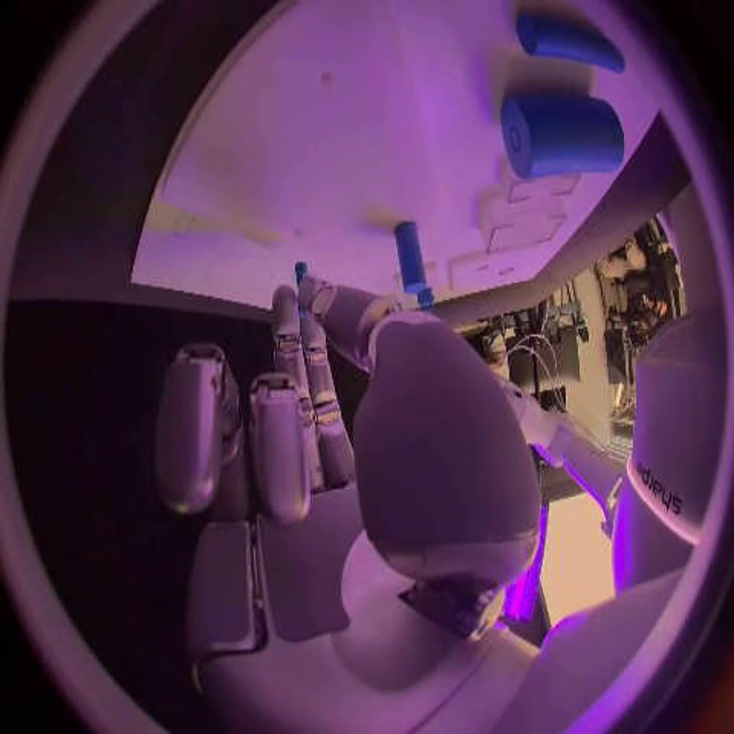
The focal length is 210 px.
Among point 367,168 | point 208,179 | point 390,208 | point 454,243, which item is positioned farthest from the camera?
point 454,243

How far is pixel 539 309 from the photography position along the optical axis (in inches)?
23.31

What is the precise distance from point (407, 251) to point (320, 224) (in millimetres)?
61

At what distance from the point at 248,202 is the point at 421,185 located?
0.103m

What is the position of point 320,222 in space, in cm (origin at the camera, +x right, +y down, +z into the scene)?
(-2.9, -7.9, 12.7)

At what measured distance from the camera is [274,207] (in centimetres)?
10.3

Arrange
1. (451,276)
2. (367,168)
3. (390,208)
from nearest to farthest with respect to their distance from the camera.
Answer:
1. (367,168)
2. (390,208)
3. (451,276)

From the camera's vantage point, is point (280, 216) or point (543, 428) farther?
point (543, 428)

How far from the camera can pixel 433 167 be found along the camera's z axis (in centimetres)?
9.3

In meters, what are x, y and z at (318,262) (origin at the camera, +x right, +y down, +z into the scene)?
(-0.039, -0.075, 0.175)

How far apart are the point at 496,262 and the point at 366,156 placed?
0.644ft

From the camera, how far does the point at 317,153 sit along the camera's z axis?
0.078 metres

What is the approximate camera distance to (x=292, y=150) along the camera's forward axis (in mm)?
73

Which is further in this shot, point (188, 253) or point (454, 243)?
point (454, 243)

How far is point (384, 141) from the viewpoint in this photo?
0.253 feet

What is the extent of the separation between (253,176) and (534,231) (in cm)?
20.6

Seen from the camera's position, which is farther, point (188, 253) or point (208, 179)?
point (188, 253)

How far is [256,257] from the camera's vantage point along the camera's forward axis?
0.146m

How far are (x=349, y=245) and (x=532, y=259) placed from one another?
0.248 meters

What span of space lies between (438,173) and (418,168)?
1.4cm

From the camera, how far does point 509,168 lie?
0.087 m

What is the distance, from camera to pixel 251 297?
0.686 feet

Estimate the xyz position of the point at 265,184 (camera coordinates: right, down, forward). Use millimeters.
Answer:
(-51, -76, 85)
